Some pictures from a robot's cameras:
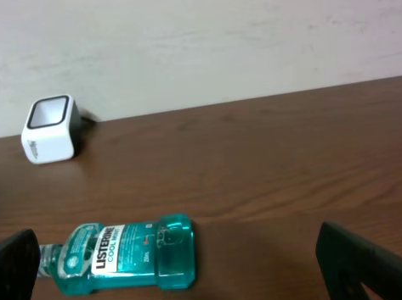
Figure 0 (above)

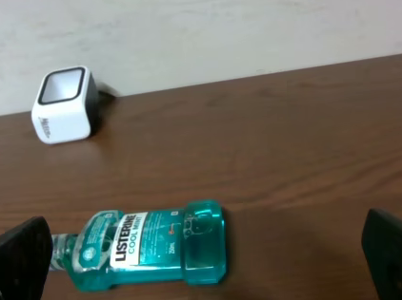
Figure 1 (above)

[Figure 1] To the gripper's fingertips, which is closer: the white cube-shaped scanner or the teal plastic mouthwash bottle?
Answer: the teal plastic mouthwash bottle
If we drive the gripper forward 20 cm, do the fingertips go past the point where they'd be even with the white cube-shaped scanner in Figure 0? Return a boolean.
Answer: false
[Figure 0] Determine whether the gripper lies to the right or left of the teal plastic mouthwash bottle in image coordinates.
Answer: right
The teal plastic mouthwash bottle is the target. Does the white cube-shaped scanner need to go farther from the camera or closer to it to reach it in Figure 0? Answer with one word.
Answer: closer
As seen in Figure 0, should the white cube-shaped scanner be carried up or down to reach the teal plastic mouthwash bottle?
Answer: down
